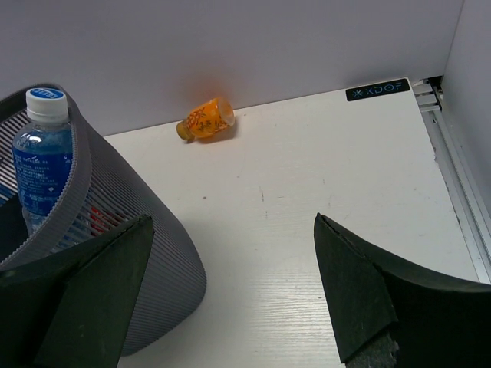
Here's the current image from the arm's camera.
[request] Robot, how far forward along the approach axis is the blue-labelled bottle at column 41, row 146 from your fingertips in mm? No need to be exact. Number only.
[reply] 113
[request] Need the left-right offset of the blue-labelled bottle at column 41, row 146 wrt the fingertips. Answer in mm. No need to be exact.
[reply] 175 left
